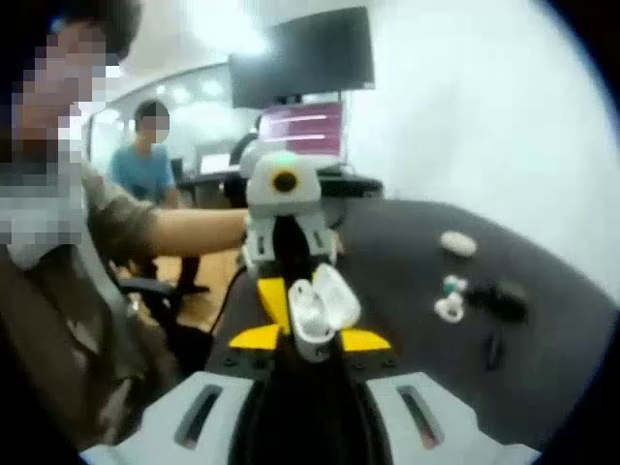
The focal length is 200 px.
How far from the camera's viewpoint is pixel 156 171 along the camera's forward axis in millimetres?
762

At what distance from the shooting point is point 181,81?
1.816 metres

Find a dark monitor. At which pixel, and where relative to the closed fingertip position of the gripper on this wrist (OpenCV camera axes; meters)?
(305, 58), offset (-0.027, -0.680, 0.411)

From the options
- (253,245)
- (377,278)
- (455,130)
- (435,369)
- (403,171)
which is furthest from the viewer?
(403,171)

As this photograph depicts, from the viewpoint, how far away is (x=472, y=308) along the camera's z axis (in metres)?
0.143

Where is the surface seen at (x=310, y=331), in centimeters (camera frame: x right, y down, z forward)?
(0.0, 5.6, 10.6)

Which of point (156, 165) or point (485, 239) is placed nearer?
point (485, 239)

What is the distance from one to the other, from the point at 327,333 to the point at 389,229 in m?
0.310

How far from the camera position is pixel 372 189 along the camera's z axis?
52.32 inches

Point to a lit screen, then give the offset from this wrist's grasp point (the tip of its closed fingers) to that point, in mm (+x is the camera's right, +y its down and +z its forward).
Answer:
(302,126), offset (-39, -454, 569)

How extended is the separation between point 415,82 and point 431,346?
1.151 m

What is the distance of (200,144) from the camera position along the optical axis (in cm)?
221.2

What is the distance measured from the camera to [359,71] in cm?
47.8

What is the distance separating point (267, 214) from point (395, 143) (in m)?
1.158

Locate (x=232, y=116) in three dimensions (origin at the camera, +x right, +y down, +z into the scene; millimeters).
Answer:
(-994, -1477, 2174)

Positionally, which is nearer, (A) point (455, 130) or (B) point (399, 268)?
(B) point (399, 268)

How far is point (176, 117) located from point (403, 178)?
2.822 m

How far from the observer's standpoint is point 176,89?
1851 mm

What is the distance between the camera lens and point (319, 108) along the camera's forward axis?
2.165 ft
